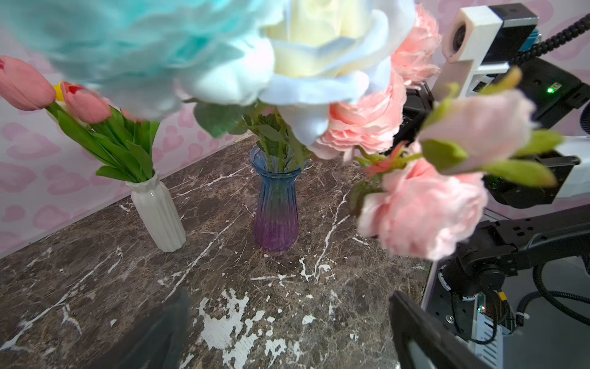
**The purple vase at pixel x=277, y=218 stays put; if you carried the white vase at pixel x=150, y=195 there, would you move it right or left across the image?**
Right

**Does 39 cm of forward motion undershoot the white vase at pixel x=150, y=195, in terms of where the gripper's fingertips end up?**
No

